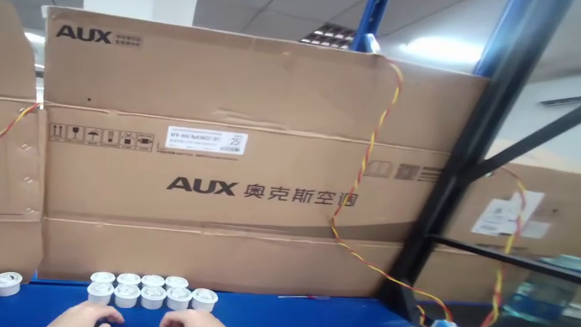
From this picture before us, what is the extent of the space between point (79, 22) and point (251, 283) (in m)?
0.711

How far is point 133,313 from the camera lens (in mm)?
368

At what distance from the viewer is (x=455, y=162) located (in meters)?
0.761

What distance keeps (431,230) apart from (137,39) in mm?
762

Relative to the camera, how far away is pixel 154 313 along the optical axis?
39.1 cm

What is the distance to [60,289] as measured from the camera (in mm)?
366

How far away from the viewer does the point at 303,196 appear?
0.602m

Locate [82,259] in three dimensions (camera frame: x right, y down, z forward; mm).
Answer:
(-379, 243, 407)

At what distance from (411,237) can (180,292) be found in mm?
539

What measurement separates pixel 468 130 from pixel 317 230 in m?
0.369

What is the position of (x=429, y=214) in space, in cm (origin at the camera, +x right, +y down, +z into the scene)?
(26.8, 15.2, 76.2)

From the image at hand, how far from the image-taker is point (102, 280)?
39.3 centimetres

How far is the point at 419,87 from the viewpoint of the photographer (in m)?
0.686

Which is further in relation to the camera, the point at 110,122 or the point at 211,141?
the point at 211,141

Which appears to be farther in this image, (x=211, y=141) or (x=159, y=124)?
(x=211, y=141)

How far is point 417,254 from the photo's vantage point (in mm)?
766

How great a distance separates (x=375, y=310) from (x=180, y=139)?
647mm

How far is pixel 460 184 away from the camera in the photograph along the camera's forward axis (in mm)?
765

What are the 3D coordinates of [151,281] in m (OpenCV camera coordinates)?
(-0.243, 0.303, 0.452)

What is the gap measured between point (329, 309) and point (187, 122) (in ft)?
1.982
